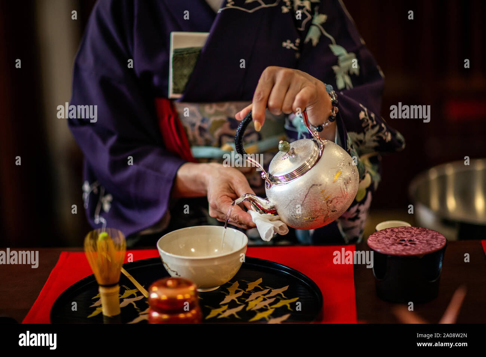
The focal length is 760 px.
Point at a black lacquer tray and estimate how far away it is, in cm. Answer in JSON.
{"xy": [218, 305], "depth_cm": 99.3}
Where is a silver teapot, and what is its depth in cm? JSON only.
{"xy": [304, 180], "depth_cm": 96.6}
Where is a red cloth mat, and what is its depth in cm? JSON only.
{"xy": [288, 257], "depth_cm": 118.1}
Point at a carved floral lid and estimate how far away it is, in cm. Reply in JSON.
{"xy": [406, 241], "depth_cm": 100.4}
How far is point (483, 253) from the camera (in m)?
1.16
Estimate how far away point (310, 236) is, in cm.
132.9
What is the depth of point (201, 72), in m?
1.32
